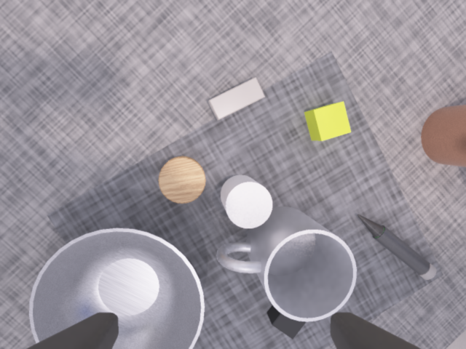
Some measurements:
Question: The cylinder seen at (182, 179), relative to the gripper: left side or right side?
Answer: left

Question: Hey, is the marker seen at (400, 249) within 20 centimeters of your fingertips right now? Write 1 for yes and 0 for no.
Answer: 0

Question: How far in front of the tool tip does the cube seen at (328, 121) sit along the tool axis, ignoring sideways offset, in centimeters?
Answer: 25.7

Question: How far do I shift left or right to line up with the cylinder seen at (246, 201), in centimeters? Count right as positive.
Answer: 1.9

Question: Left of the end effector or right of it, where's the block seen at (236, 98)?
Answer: right

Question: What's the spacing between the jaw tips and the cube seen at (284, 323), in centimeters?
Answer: 29.6

